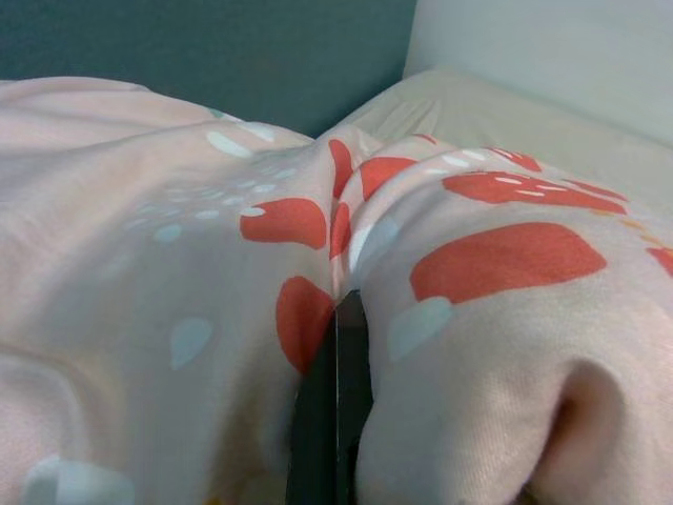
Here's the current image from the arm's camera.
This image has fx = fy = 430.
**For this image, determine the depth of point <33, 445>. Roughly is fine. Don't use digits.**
Seven centimetres

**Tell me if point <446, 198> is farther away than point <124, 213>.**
Nope

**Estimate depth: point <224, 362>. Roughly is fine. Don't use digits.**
Eight centimetres

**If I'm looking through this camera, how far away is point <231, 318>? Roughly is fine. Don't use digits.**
Eight centimetres

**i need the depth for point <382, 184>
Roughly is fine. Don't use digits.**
Twelve centimetres

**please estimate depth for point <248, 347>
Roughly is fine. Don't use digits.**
Eight centimetres

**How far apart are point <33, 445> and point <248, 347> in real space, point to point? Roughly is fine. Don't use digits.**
Four centimetres

